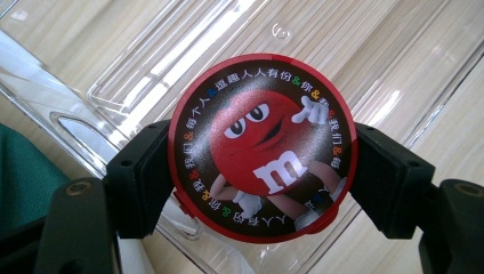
the round red candy tin z-depth:
7 centimeters.
the round red candy tin width, estimated:
6 centimeters.
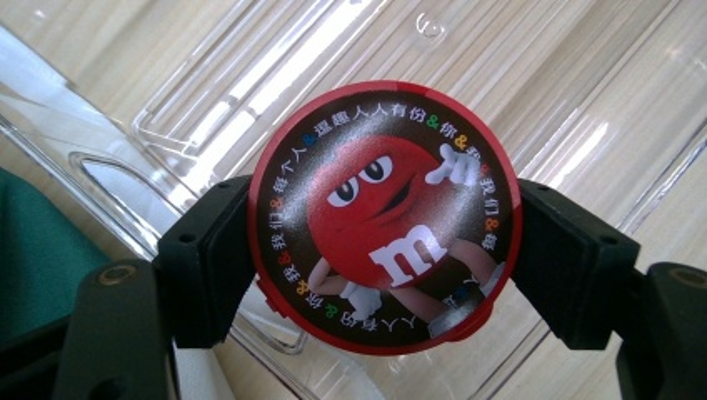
the round red candy tin z-depth:
7 centimeters.
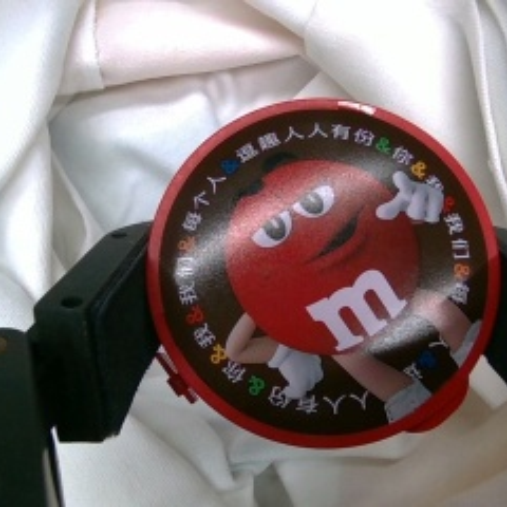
the white bag z-depth:
17 centimeters.
